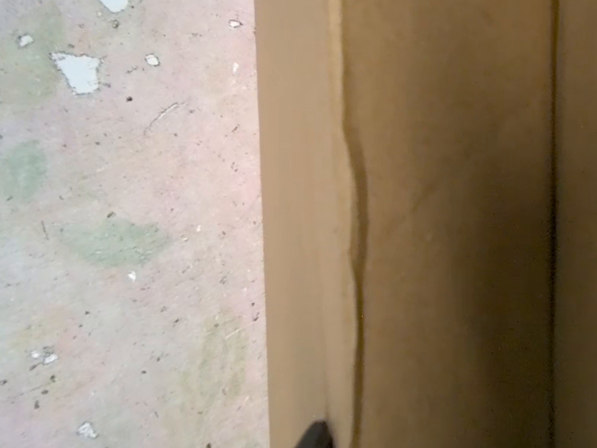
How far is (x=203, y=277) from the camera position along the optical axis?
22.9cm

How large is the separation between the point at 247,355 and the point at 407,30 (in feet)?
0.639

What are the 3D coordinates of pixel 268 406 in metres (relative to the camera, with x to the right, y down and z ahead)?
(-0.009, 0.075, 0.236)

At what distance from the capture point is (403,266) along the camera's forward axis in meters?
0.066

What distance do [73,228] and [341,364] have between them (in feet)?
0.566

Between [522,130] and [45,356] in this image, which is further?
[45,356]

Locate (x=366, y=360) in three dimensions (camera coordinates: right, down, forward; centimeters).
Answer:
(1.0, 1.8, 7.1)

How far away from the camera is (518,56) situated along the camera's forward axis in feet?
0.194

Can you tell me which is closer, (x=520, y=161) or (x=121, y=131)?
(x=520, y=161)

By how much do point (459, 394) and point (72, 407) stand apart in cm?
19.0

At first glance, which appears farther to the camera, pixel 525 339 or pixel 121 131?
pixel 121 131

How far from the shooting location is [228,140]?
226 millimetres

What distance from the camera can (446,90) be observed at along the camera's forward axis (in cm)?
6.0

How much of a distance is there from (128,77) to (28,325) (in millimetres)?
94

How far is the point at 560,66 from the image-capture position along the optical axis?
0.058 meters

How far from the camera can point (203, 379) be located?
23.3 cm

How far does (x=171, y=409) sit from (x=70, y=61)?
0.447 feet

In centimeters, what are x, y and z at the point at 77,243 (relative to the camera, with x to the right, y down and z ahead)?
(-8.0, 0.5, 22.1)

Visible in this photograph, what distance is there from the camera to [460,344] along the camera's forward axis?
0.069 metres

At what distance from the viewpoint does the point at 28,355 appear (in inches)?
8.69
